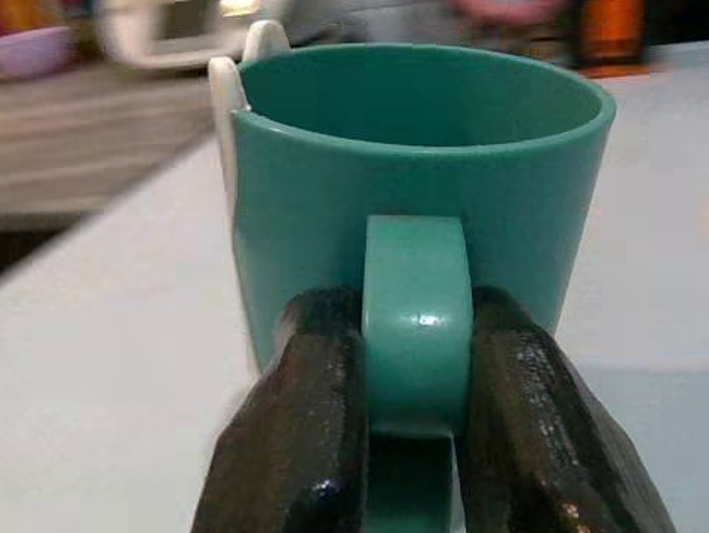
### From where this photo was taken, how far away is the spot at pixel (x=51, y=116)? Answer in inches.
28.8 in

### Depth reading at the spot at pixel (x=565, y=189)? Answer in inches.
4.2 in

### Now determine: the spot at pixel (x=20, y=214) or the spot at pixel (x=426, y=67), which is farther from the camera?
the spot at pixel (x=20, y=214)

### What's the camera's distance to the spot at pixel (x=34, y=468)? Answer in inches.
8.2 in

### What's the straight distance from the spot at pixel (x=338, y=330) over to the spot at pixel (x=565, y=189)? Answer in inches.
2.2 in

